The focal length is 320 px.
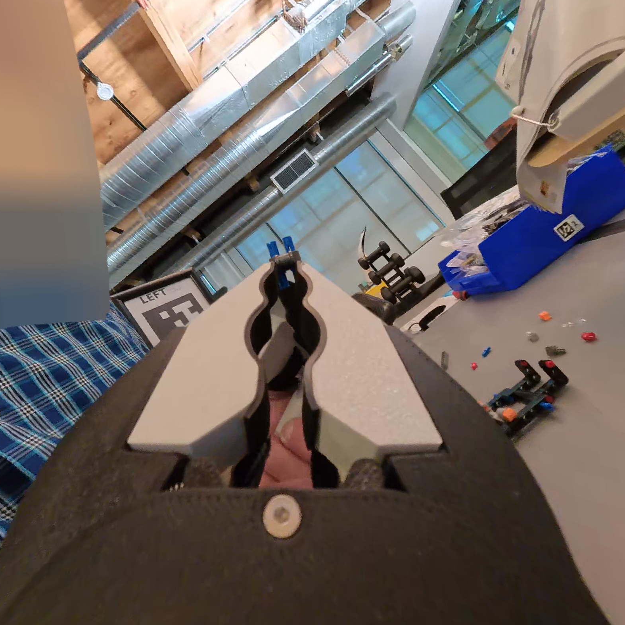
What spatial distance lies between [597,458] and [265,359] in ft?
0.69

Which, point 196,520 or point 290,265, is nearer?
point 196,520

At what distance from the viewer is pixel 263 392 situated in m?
0.07

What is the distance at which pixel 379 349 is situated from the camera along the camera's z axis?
0.09 m

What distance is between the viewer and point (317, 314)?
10.1cm

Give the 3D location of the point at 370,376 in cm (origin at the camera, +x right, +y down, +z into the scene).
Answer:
(1.4, 1.5, 8.1)

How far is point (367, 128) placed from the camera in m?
4.80

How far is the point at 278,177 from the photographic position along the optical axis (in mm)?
4607

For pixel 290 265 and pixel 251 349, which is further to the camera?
pixel 290 265

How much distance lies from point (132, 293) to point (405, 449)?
32.40 inches

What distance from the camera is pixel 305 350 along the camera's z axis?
22.8 centimetres

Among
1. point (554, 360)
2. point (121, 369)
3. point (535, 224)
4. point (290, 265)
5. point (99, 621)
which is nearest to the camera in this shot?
point (99, 621)

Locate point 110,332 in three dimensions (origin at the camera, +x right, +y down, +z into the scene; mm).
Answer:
(-199, 18, 299)

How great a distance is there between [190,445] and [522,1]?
19.09 inches

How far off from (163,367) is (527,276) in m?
0.66

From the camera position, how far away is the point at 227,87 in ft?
8.39

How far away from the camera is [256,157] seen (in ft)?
11.48

